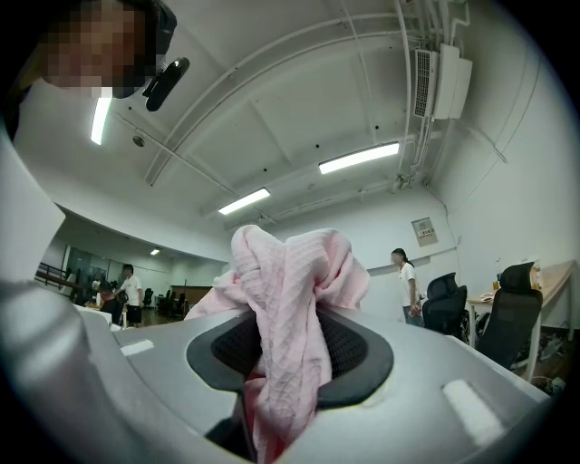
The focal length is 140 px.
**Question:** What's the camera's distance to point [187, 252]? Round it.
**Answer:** 2.8 m

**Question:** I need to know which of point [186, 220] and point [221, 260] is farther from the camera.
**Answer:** point [221, 260]

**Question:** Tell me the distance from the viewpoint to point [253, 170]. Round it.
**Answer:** 2.5 m

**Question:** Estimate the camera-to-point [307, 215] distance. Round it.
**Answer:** 3.4 m

